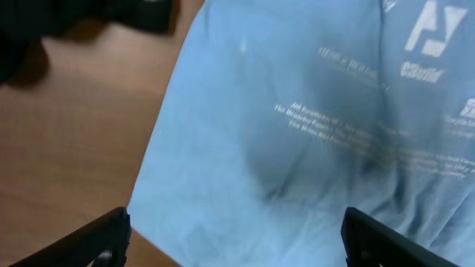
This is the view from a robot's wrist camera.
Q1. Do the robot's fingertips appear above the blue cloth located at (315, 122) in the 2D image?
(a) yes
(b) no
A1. (b)

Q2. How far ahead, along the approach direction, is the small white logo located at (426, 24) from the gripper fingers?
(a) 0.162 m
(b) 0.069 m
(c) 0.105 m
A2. (a)

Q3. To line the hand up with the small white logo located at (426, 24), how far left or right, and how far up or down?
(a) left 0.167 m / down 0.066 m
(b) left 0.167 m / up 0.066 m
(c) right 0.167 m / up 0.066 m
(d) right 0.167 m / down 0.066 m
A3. (c)

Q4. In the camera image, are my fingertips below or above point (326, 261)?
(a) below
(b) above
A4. (b)

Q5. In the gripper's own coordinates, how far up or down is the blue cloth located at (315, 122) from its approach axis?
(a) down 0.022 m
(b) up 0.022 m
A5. (a)

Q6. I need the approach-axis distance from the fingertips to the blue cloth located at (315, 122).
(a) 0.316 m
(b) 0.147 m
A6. (b)

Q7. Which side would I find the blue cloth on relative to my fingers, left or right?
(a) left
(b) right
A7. (b)

